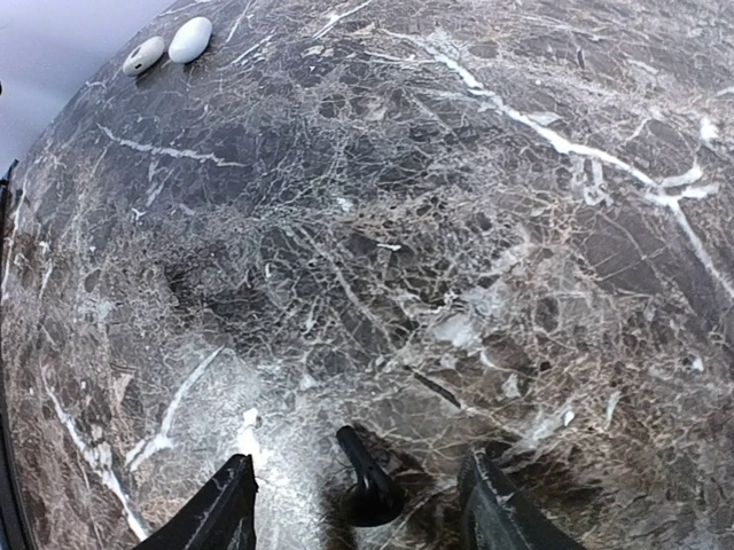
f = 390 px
Figure out the three-component gripper-frame offset to the plain white case at (189,42). Measure in centimetres.

14.9 cm left, then 15.1 cm up, then 28.4 cm forward

